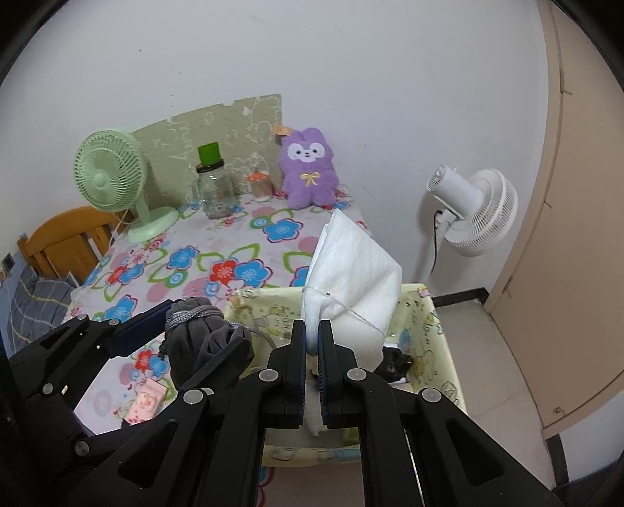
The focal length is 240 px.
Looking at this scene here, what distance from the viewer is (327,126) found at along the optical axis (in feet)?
1.897

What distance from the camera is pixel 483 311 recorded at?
3.701 feet

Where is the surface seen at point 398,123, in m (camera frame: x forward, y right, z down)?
(0.576, 0.257, -0.419)

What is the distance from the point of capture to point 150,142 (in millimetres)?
523

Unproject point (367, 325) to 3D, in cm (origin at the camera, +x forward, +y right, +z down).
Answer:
(13.7, 3.4, 3.5)

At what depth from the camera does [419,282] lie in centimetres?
100.5

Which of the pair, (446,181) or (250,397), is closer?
(250,397)

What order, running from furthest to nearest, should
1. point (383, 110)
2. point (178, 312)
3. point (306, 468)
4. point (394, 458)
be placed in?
point (383, 110) > point (306, 468) > point (178, 312) > point (394, 458)

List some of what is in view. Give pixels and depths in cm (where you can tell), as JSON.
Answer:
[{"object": "yellow fabric bin", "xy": [441, 324]}, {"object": "small pink card", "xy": [144, 402], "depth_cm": 21.5}, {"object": "beige door", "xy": [577, 234]}]

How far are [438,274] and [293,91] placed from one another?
0.946 meters

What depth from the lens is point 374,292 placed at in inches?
5.73

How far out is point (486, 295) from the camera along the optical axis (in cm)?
111.2

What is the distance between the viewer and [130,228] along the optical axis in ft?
1.824

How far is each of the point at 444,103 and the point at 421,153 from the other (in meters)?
0.196

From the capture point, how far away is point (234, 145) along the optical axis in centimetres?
58.4

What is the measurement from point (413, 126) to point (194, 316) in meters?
0.740

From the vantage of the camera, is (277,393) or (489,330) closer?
(277,393)
